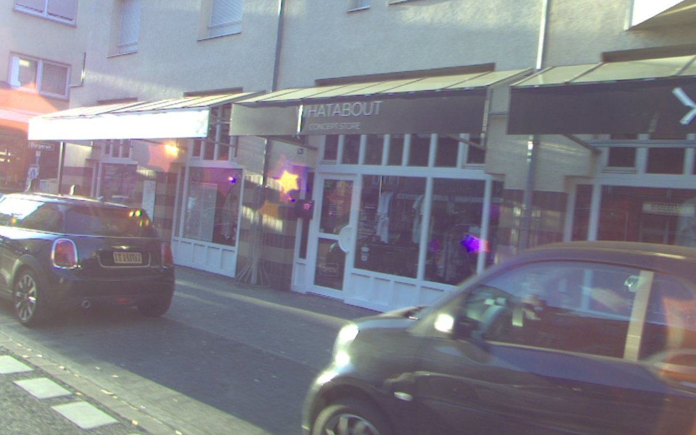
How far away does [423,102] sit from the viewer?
7.04 m

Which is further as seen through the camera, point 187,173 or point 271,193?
point 187,173

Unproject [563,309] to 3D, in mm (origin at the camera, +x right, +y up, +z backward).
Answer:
(988, -404, -2556)

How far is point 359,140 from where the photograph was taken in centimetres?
770

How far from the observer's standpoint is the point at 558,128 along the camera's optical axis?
5.95 m

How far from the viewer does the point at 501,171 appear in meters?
7.73

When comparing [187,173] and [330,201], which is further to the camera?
[187,173]

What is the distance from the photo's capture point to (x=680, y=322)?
234 centimetres

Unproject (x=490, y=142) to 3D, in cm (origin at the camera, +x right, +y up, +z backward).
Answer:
(200, 100, -786)

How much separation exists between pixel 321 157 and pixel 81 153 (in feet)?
28.5

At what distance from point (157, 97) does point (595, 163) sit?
10066 millimetres

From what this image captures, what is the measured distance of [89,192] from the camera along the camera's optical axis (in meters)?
15.4

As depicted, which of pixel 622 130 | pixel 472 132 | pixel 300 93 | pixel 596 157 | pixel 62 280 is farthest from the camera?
pixel 300 93

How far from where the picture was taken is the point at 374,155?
11.7 metres

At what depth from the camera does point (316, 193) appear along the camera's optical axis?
10229mm

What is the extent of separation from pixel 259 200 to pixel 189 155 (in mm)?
2996

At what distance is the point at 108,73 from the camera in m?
14.9

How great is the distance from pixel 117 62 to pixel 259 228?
7162 mm

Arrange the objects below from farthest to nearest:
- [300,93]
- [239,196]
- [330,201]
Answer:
[239,196] → [330,201] → [300,93]

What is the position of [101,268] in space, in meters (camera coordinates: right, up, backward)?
(-2.65, -0.53, -6.09)

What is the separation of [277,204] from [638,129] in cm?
651

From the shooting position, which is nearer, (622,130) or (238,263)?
(622,130)

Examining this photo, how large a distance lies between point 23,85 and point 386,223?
20.3 meters
